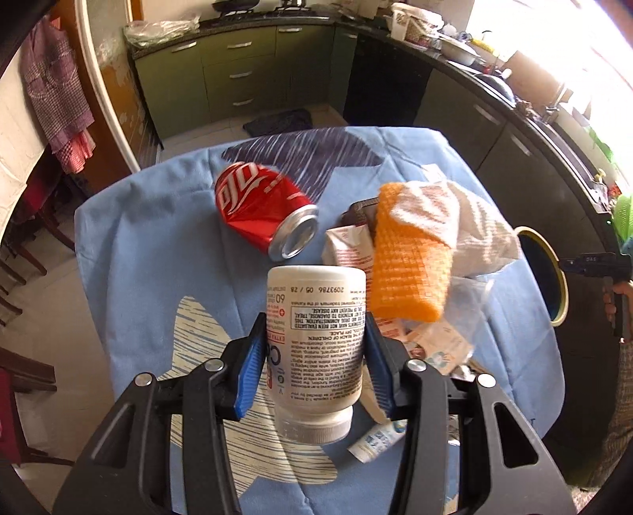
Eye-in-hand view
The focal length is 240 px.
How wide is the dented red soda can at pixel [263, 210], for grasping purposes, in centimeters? about 7.5 cm
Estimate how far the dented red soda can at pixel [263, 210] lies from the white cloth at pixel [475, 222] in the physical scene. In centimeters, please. about 20.8 cm
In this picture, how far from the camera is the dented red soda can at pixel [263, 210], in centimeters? about 23.2 cm
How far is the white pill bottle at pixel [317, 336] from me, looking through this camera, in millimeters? about 92 mm
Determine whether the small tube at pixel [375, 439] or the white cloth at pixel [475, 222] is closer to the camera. the small tube
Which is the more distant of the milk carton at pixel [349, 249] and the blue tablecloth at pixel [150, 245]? the blue tablecloth
